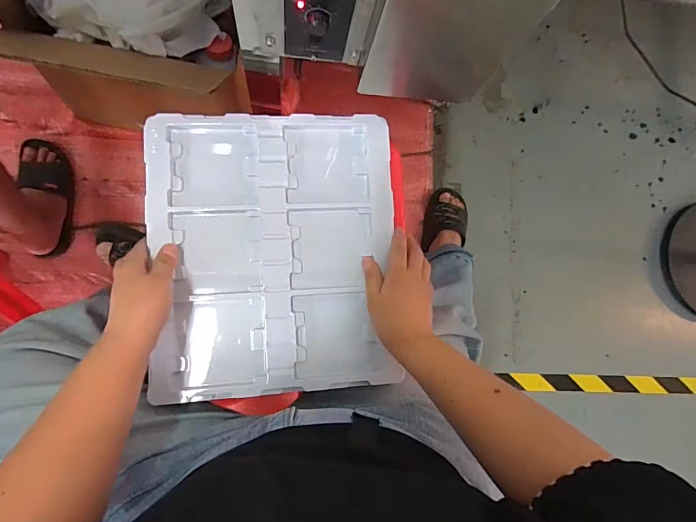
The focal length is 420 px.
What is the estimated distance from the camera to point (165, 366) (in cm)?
44.2

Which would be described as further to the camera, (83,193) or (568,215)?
(568,215)

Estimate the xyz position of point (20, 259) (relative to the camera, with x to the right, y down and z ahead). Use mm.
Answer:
(-713, -2, 897)

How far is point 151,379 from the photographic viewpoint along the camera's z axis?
0.436 meters

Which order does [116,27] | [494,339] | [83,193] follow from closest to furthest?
[116,27]
[83,193]
[494,339]

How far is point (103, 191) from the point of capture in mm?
935

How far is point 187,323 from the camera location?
1.493 feet

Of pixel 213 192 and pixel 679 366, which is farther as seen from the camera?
pixel 679 366

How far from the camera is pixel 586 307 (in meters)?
1.117

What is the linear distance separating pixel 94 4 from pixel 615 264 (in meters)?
1.286

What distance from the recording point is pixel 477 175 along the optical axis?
1119 millimetres

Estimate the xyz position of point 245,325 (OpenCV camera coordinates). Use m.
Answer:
(-0.114, 0.073, 0.462)

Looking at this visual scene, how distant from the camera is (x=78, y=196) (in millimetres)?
923

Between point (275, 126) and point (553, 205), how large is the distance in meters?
0.911

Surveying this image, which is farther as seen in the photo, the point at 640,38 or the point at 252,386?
the point at 640,38

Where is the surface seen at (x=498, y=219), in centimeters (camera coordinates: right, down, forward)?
(39.7, -11.0, 110.0)

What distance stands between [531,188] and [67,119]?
44.23 inches

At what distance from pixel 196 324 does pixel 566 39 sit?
1.253m

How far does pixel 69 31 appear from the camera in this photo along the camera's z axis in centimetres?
66.6

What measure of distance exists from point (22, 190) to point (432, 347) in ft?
2.854

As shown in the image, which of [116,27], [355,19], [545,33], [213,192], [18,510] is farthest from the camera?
[545,33]

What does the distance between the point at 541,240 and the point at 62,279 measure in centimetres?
117.7

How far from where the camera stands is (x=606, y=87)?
45.54 inches
